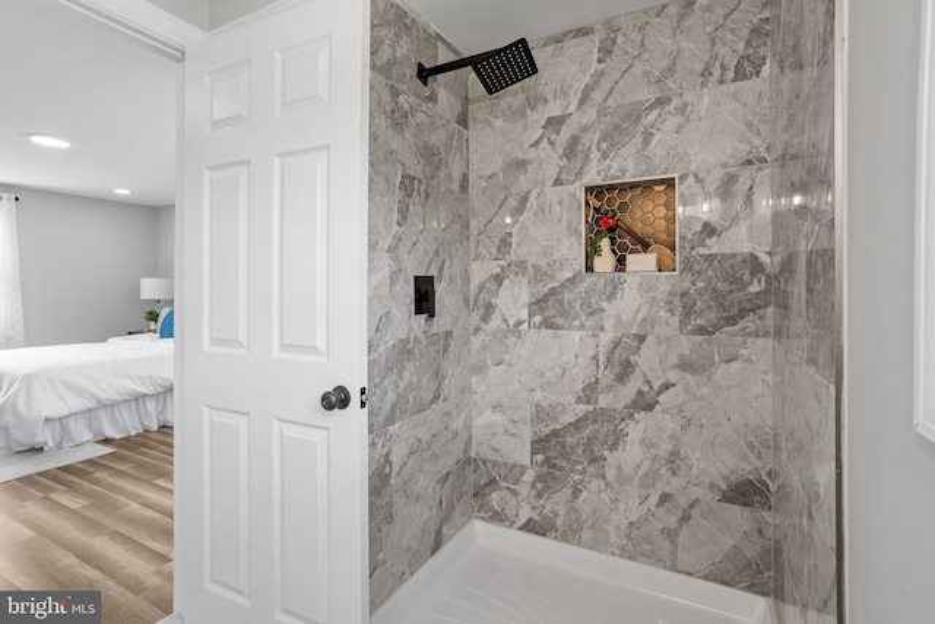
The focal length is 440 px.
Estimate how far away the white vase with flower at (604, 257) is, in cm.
202.1
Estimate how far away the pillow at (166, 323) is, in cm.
562.7
